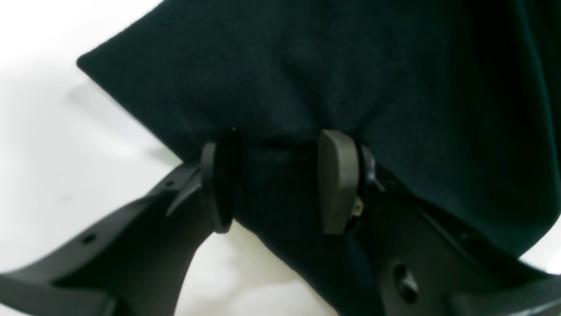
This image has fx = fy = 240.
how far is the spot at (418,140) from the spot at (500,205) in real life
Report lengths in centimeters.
6 cm

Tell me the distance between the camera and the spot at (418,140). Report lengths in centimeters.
13 cm

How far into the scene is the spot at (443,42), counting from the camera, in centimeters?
12 cm

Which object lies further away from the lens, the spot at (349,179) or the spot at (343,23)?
the spot at (343,23)

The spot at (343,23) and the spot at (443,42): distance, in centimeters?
5 cm

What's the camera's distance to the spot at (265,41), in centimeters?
11 cm

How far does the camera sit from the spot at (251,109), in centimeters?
11 cm

